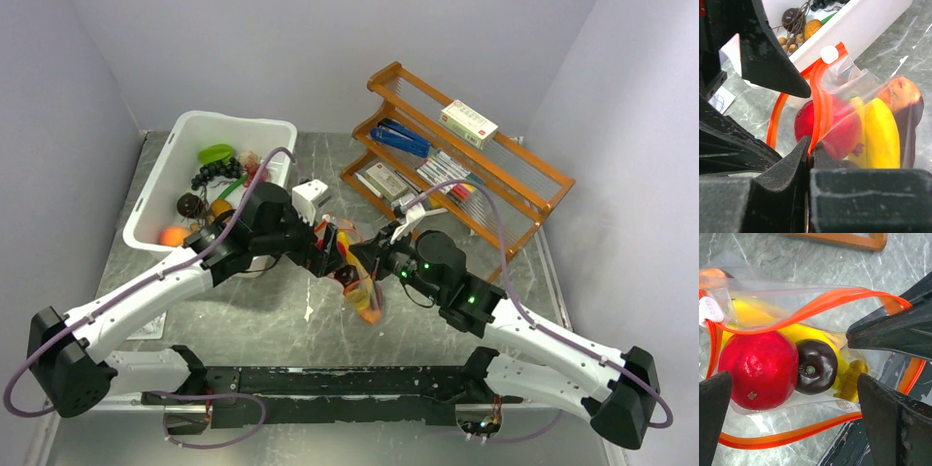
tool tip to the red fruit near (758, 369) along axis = 0.6 cm.
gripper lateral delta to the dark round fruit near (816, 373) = 1.9 cm to the right.
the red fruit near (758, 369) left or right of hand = Left.
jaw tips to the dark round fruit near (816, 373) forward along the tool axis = 2.8 cm.
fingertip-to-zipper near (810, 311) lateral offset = 1.0 cm to the right.
